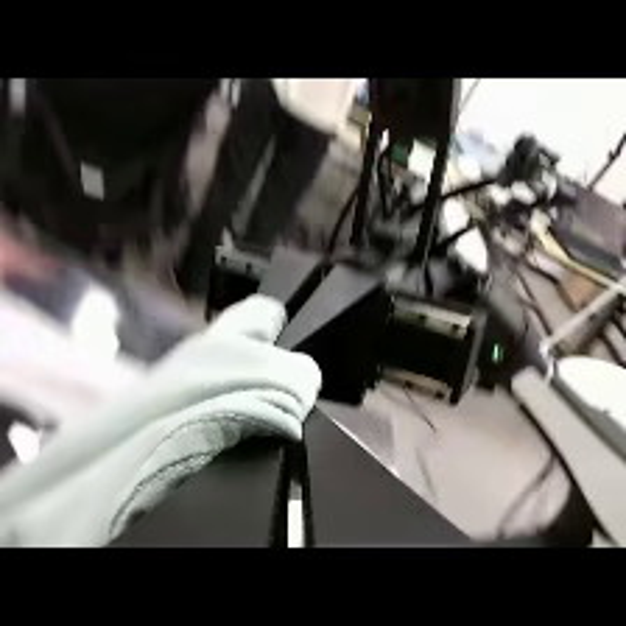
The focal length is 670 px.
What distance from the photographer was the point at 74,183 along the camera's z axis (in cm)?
185.5

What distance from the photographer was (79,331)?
39.30 inches

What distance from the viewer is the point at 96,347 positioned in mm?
987

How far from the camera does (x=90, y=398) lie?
90.0 centimetres
